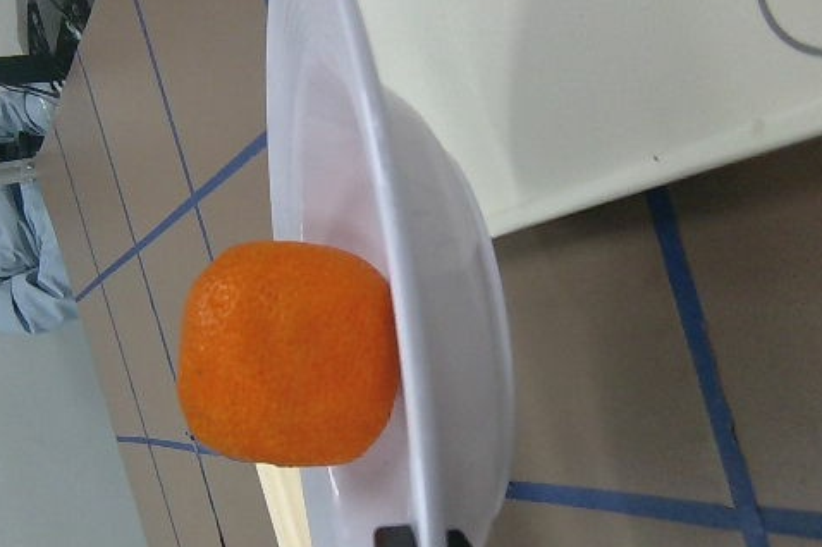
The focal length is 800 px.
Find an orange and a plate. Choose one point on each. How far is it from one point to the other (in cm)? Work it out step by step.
Orange: pixel (288, 350), depth ~ 16.7 cm
Plate: pixel (410, 233), depth ~ 12.9 cm
Offset in the image plane ~ 3.3 cm
Depth offset = 16.7 - 12.9 = 3.8 cm
Straight-line distance = sqrt(offset in the image plane**2 + depth offset**2) = sqrt(3.3**2 + 3.8**2) = 5.0 cm
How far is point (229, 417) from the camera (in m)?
0.172
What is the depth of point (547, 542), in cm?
38.6
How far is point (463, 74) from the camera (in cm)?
34.9
